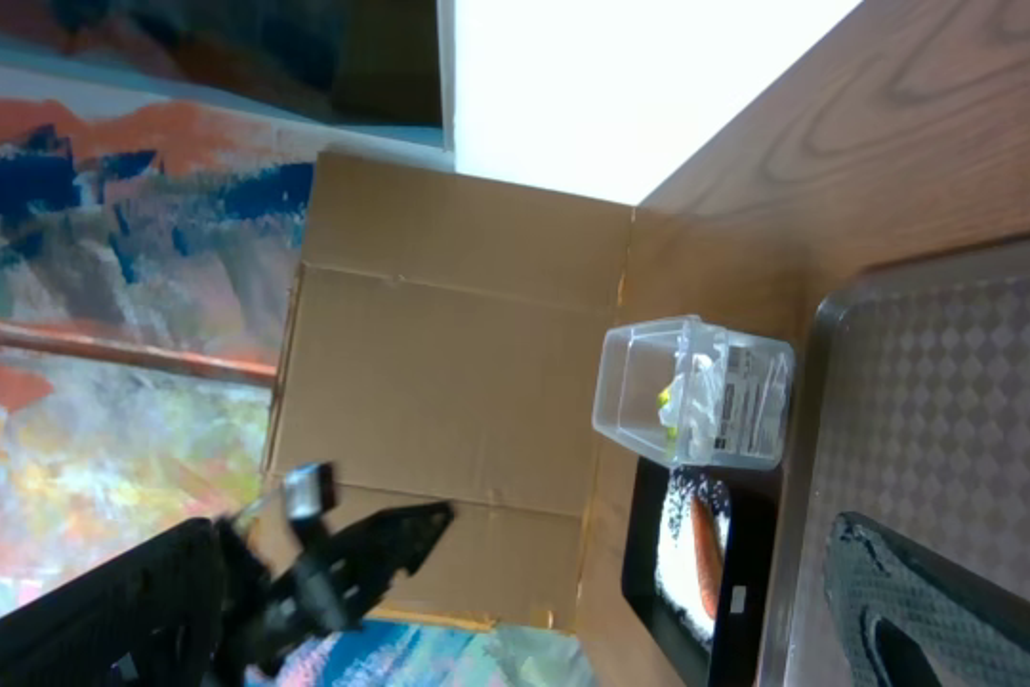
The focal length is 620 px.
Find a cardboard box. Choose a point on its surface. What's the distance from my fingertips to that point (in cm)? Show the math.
Where the fingertips would meet: at (507, 567), depth ≈ 9.5 cm
Cardboard box: at (458, 304), depth ≈ 115.7 cm
Ahead = object depth - fingertip depth = 115.7 - 9.5 = 106.2 cm
Right of the fingertips ≈ -9.3 cm
Down from the fingertips ≈ -10.2 cm
Distance = sqrt(ahead^2 + right^2 + down^2) = sqrt(106.2^2 + (-9.3)^2 + (-10.2)^2) = 107.1 cm
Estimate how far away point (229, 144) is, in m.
1.136
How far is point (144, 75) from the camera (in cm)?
113.3
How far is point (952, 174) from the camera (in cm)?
38.6
